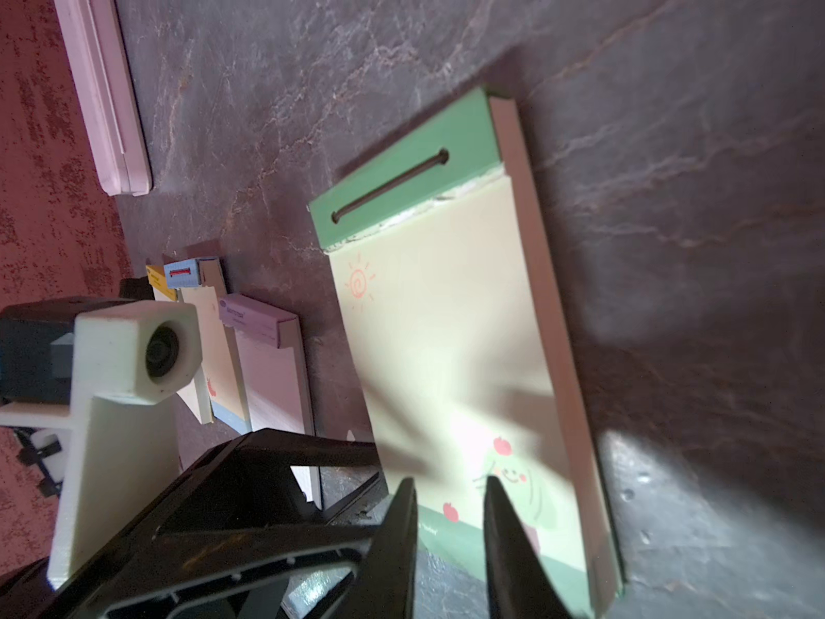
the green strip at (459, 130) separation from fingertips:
9.3 cm
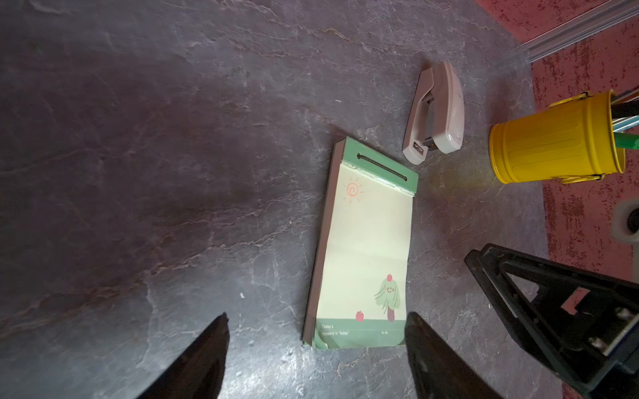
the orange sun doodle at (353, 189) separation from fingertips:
10.5 cm
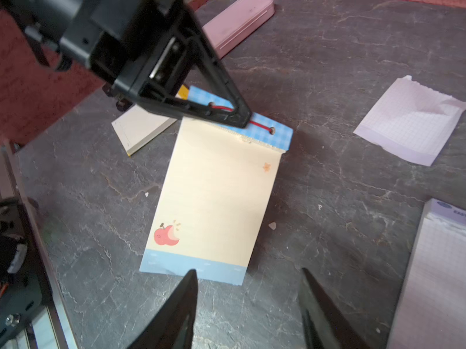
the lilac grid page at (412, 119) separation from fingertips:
28.8 cm
